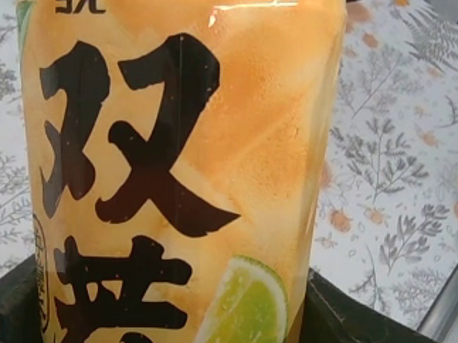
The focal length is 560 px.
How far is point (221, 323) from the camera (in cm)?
9.1
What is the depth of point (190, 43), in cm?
7.8
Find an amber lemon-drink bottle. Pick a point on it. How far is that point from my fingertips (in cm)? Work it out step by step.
Where the fingertips would meet: pixel (168, 262), depth ≈ 14.9 cm
Amber lemon-drink bottle: pixel (183, 206), depth ≈ 8.5 cm
Forward = object depth - fingertip depth = 8.5 - 14.9 = -6.4 cm
Right of the fingertips ≈ 0.2 cm
Down from the fingertips ≈ -1.7 cm
Total distance = √(forward² + right² + down²) = √((-6.4)² + 0.2² + (-1.7)²) = 6.6 cm
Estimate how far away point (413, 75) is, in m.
0.629
